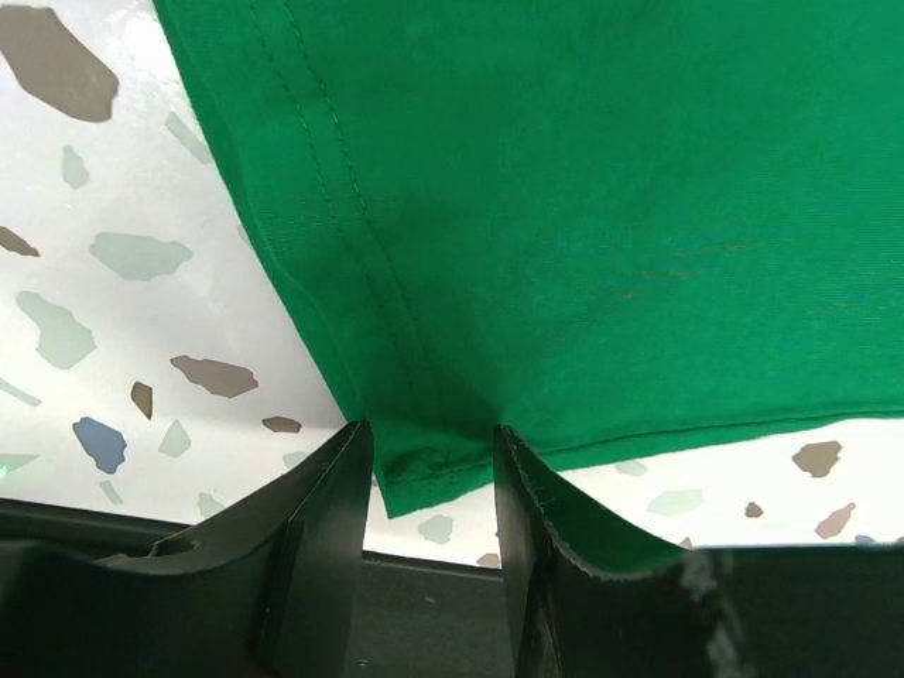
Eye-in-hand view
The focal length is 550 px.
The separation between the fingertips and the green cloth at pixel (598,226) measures 7 cm.
